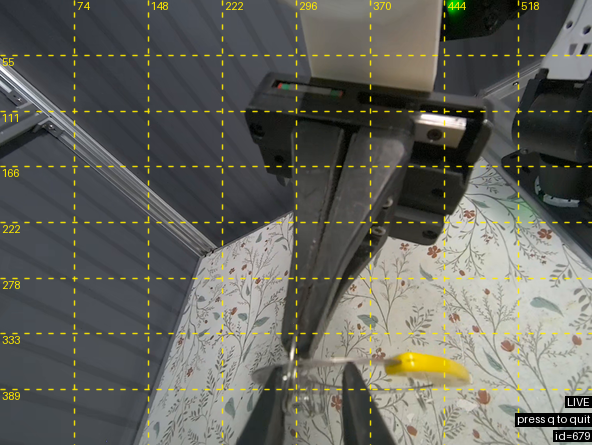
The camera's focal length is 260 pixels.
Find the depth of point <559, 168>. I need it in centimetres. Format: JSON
{"value_cm": 28.4}
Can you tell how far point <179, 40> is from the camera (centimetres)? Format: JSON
{"value_cm": 51.0}
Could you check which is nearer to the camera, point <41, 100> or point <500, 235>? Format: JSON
{"value": "point <500, 235>"}
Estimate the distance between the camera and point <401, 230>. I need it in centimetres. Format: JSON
{"value_cm": 13.9}
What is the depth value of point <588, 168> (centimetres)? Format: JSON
{"value_cm": 27.0}
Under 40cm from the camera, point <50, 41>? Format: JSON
{"value": false}
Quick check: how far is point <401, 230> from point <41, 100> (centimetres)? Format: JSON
{"value_cm": 76.1}
